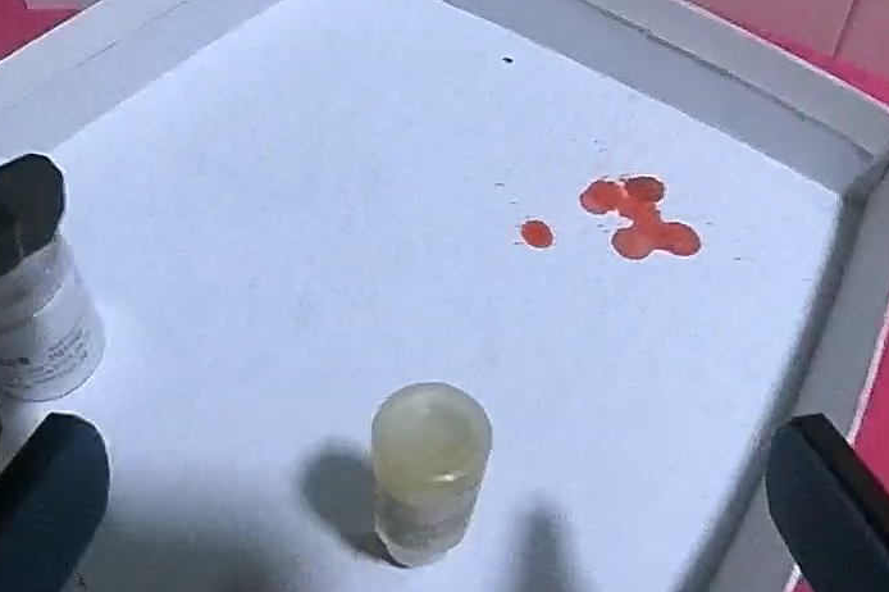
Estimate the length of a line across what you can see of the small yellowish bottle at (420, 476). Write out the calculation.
Physical size ≈ 1.9 cm
Endpoints: (372, 476), (484, 476)
Size in the image = 484 - 372 = 112 px
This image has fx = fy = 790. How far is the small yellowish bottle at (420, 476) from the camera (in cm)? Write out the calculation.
Distance from the camera = focal length · physical size / size in the image = 790 · 1.9 / 112 = 13.4 cm
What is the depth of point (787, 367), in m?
0.211
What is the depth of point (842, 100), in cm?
24.9
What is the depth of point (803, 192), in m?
0.263
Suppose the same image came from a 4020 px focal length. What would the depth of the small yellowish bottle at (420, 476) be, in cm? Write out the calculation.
Distance from the camera = focal length · physical size / size in the image = 4020 · 1.9 / 112 = 68.2 cm
